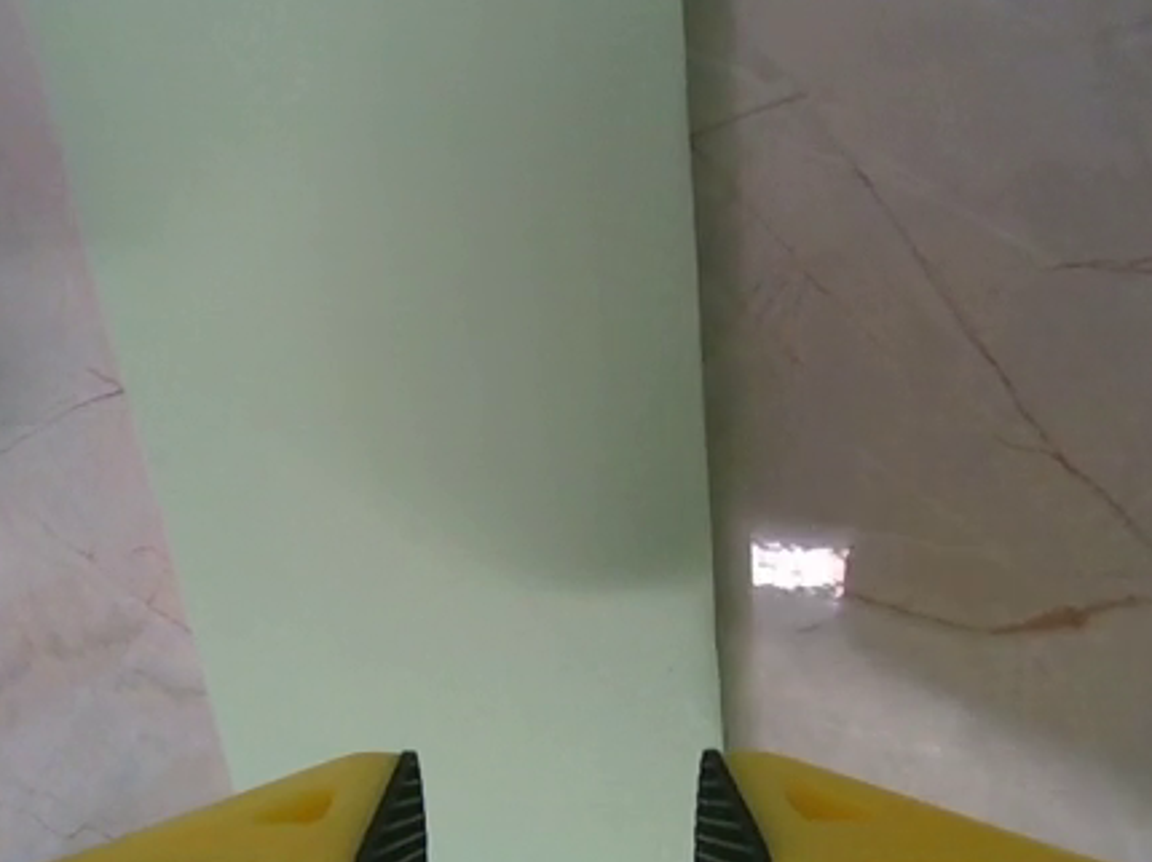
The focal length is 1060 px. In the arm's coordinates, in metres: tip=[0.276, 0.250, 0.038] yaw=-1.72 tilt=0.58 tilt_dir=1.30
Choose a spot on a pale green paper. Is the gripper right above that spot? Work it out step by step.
Pale green paper: pixel (354, 9)
Spot straight below the gripper: (690, 652)
Offset right in the picture ~ -0.038 m
Offset up in the picture ~ 0.065 m
Picture right, in the arm's axes = (cos(yaw), sin(yaw)) = (cos(-1.72), sin(-1.72)) = (-0.149, -0.989)
Picture up, in the arm's axes = (-sin(yaw), cos(yaw)) = (0.989, -0.149)
Move = offset right * picture right + offset up * picture up = -0.038 * (-0.149, -0.989) + 0.065 * (0.989, -0.149) = (0.070, 0.028) m
Target = tip + move = (0.276, 0.250) + (0.070, 0.028) = (0.346, 0.278) m
Distance to move = sqrt(0.070**2 + 0.028**2) = 0.075 m
Lined up (within 0.02 m)? 0.075 >= 0.02, so no
